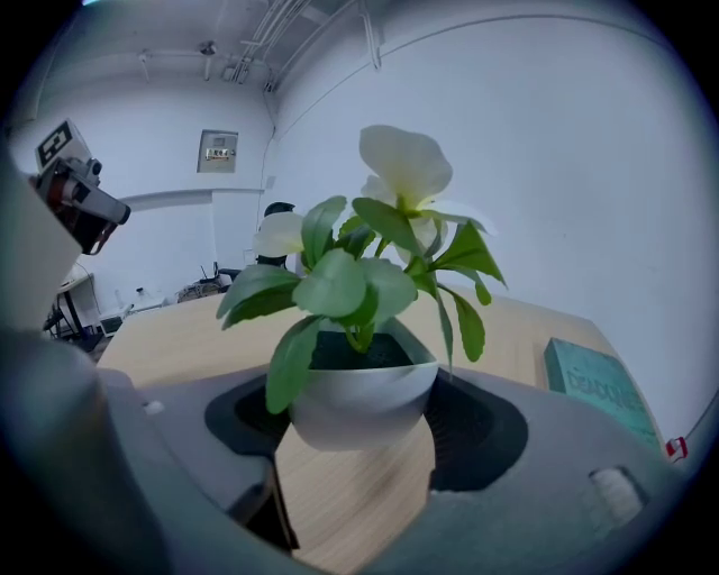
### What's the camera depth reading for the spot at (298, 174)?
132.5 centimeters

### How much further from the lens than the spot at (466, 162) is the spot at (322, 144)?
53.0 centimeters

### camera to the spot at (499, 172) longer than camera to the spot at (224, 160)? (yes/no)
no

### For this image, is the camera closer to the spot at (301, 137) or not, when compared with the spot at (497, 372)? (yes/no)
no

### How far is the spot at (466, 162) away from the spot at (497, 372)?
70.1 centimeters

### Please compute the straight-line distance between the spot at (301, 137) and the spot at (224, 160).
104.0 centimeters

